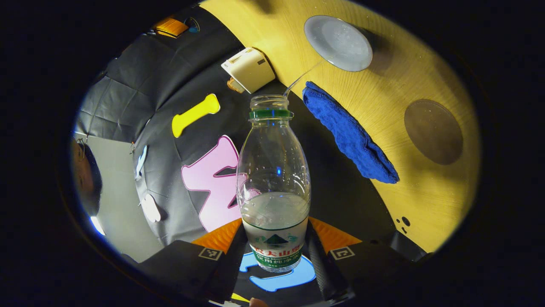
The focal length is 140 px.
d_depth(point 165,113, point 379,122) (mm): 519
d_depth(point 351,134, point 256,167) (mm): 172
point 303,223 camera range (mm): 96
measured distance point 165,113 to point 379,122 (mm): 1059
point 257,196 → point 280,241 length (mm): 48
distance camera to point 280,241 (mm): 89
